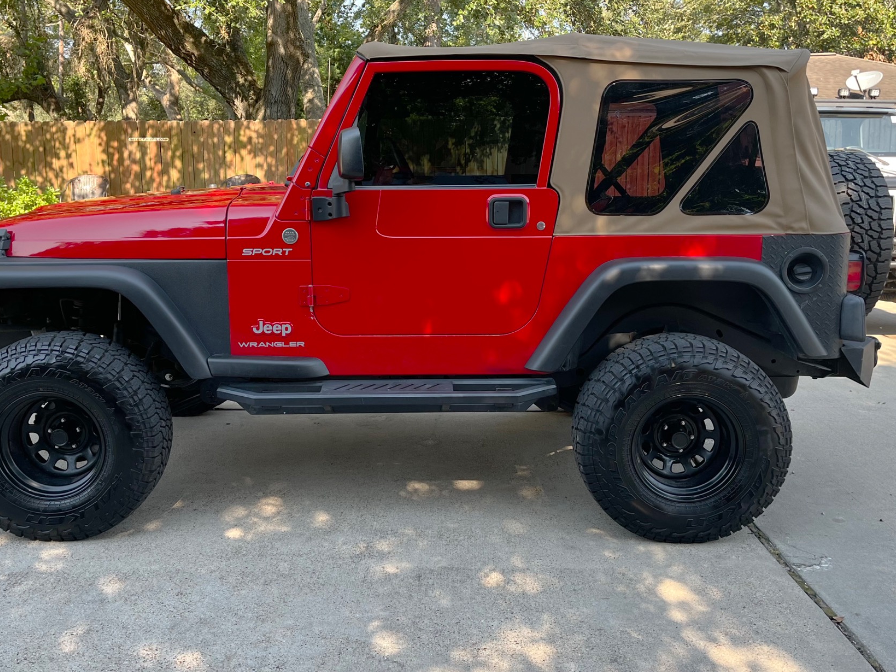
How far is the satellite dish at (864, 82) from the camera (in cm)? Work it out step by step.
Edges: (846, 79), (881, 80)
Actual size ≈ 34.9 cm
Apparent size = √((881 - 846)² + (80 - 79)²) = 35 px
Focal length ≈ 810 px
Distance = focal length × actual size / apparent size = 810 × 34.9 / 35 = 807.7 cm
